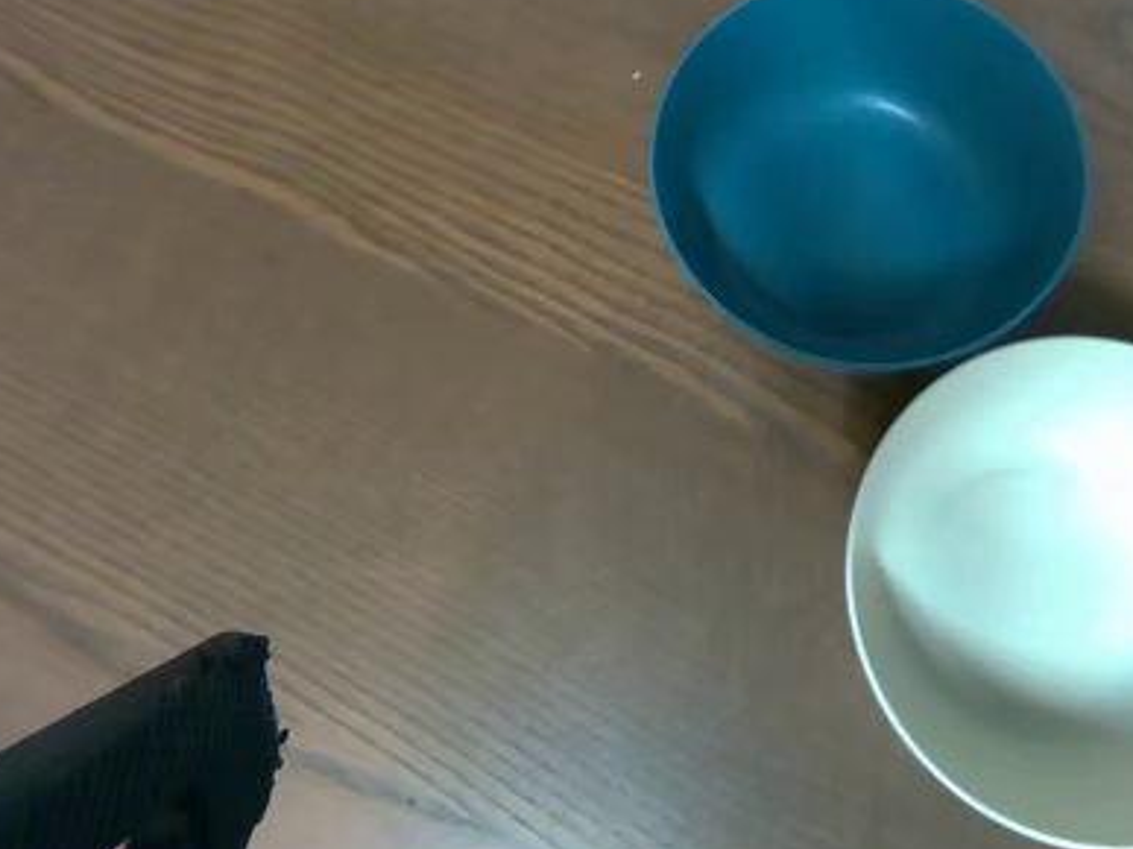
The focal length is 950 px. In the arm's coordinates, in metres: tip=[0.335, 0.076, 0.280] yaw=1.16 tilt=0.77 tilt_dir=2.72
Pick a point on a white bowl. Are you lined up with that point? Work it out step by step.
White bowl: at (1090, 513)
Going straight down, the gripper lands at: (693, 659)
Gap right in the picture ≈ 0.160 m
Gap up in the picture ≈ 0.058 m
Picture right, in the arm's axes = (cos(yaw), sin(yaw)) = (cos(1.16), sin(1.16)) = (0.399, 0.917)
Picture up, in the arm's axes = (-sin(yaw), cos(yaw)) = (-0.917, 0.399)
Move = gap right × picture right + gap up × picture up = 0.160 × (0.399, 0.917) + 0.058 × (-0.917, 0.399) = (0.011, 0.170) m
Target = tip + move = (0.335, 0.076) + (0.011, 0.170) = (0.346, 0.246) m
Distance to move = √(0.011² + 0.170²) = 0.170 m
Lined up (within 0.02 m)? 0.170 ≥ 0.02, so no
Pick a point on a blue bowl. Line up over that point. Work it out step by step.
Blue bowl: at (868, 147)
Going straight down, the gripper lands at: (693, 659)
Gap right in the picture ≈ 0.076 m
Gap up in the picture ≈ 0.223 m
Picture right, in the arm's axes = (cos(yaw), sin(yaw)) = (cos(1.16), sin(1.16)) = (0.399, 0.917)
Picture up, in the arm's axes = (-sin(yaw), cos(yaw)) = (-0.917, 0.399)
Move = gap right × picture right + gap up × picture up = 0.076 × (0.399, 0.917) + 0.223 × (-0.917, 0.399) = (-0.174, 0.159) m
Target = tip + move = (0.335, 0.076) + (-0.174, 0.159) = (0.161, 0.235) m
Distance to move = √((-0.174)² + 0.159²) = 0.236 m
Lined up before the move (within 0.02 m)? 0.236 ≥ 0.02, so no
